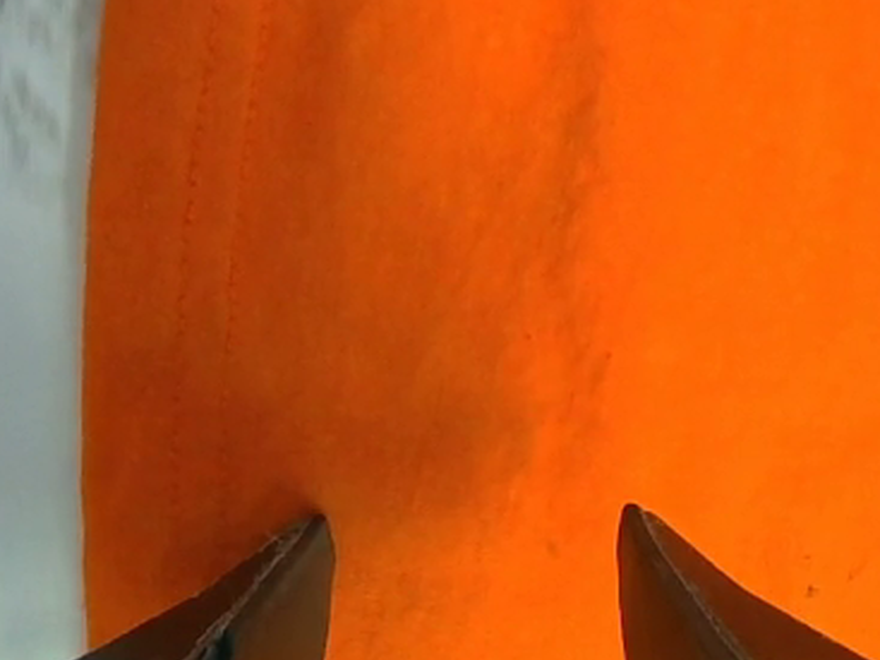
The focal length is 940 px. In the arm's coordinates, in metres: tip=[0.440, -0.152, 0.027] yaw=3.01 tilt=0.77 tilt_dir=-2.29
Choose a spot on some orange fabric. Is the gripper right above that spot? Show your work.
Orange fabric: pixel (761, 190)
Spot straight below the gripper: (428, 512)
Error right in the picture: about 0.068 m
Error up in the picture: about 0.052 m
Picture right, in the arm's axes = (cos(yaw), sin(yaw)) = (cos(3.01), sin(3.01)) = (-0.991, 0.131)
Picture up, in the arm's axes = (-sin(yaw), cos(yaw)) = (-0.131, -0.991)
Move = error right * picture right + error up * picture up = 0.068 * (-0.991, 0.131) + 0.052 * (-0.131, -0.991) = (-0.074, -0.043) m
New position = tip + move = (0.440, -0.152) + (-0.074, -0.043) = (0.366, -0.195) m
Distance to move = sqrt((-0.074)^2 + (-0.043)^2) = 0.086 m
Lined up (within 0.02 m)? 0.086 >= 0.02, so no
